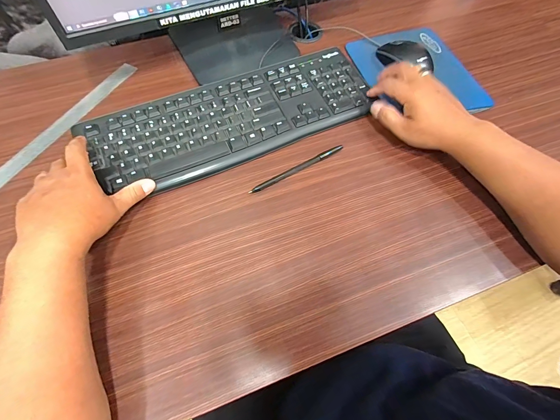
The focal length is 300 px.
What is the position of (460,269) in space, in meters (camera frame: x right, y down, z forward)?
(0.218, 0.072, 0.361)

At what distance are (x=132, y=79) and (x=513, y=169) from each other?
22.33 inches

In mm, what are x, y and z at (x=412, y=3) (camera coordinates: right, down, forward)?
(293, -456, 662)

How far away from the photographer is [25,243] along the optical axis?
0.274 meters

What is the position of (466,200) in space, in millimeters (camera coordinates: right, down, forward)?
(250, -12, 403)

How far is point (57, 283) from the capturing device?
26.8cm

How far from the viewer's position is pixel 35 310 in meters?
0.255

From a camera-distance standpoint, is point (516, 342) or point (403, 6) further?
point (516, 342)

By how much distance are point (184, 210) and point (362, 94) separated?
319 mm

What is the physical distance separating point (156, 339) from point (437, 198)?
0.388m

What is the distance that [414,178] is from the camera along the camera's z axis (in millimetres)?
422

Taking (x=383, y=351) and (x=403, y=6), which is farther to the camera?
(x=403, y=6)

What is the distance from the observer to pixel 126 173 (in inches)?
15.49

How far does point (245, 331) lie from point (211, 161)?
22.6cm

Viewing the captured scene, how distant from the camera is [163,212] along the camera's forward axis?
0.390m

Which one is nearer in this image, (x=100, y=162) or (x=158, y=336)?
(x=158, y=336)

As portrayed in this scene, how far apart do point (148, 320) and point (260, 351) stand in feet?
0.424

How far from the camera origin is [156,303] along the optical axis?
1.116 feet

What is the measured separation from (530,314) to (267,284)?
1.145 m

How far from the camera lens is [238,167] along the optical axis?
42.2 cm

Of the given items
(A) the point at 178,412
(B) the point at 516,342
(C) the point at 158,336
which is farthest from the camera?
(B) the point at 516,342

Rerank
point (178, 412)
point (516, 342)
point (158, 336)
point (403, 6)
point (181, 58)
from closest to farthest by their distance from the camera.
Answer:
1. point (178, 412)
2. point (158, 336)
3. point (181, 58)
4. point (403, 6)
5. point (516, 342)

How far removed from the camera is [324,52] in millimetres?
509
